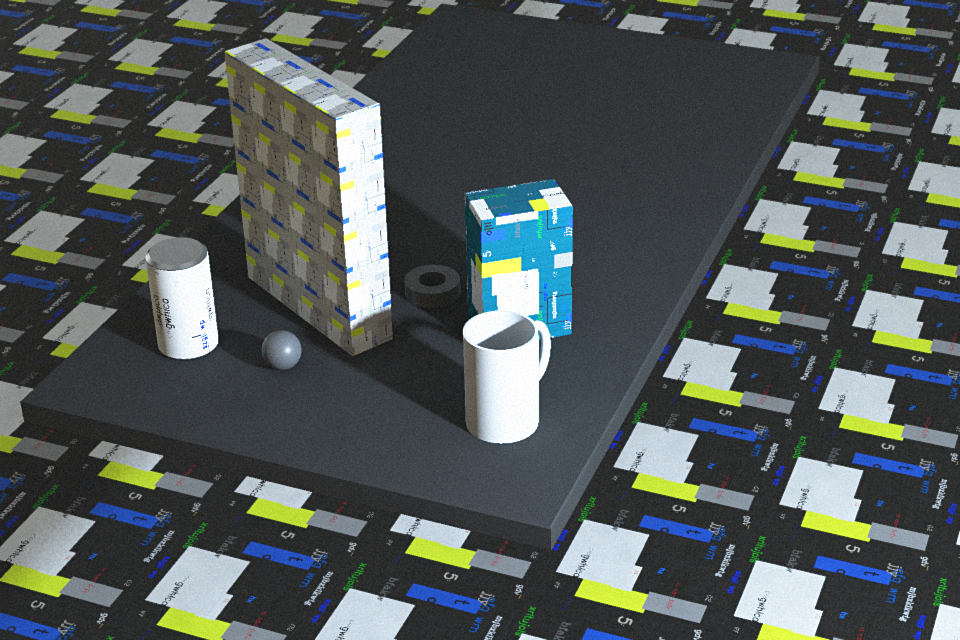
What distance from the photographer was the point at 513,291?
1.891 metres

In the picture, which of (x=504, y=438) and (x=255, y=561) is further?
(x=255, y=561)

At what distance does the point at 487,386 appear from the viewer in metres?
1.742

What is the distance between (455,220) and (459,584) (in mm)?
772

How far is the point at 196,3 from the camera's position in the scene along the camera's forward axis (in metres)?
4.697

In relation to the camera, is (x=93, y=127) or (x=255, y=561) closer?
(x=255, y=561)

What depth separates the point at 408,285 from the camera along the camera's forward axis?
6.564 ft

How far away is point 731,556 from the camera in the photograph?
276.3 centimetres

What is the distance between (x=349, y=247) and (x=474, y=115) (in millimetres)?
614

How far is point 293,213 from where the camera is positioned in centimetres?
190.7

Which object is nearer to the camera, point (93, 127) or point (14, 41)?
point (93, 127)

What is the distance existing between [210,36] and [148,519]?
6.426 feet

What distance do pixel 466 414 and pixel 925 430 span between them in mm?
1469

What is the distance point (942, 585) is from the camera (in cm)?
269.6

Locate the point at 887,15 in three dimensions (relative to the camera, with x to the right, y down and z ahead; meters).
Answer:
(1.056, -0.789, 4.538)

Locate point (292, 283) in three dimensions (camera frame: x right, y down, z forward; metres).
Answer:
(-0.211, -0.041, 1.970)

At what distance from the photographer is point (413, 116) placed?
7.901 ft
